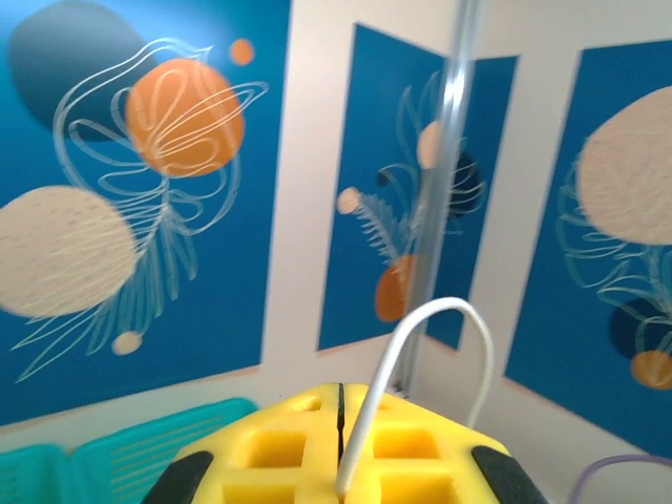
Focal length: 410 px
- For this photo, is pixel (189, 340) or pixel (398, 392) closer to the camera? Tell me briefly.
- Pixel (189, 340) is closer to the camera.
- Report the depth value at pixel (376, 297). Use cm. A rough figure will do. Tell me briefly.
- 91 cm.
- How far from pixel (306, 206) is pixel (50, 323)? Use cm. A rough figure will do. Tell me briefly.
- Just about 41 cm.
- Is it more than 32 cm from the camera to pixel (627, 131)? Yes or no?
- Yes.
